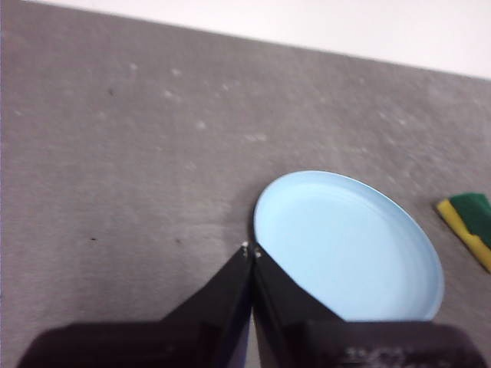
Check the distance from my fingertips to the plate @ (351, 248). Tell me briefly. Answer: My estimate: 27.4 centimetres.
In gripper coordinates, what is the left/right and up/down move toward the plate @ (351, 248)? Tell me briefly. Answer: The gripper should go 10.9 centimetres right and 12.7 centimetres down.
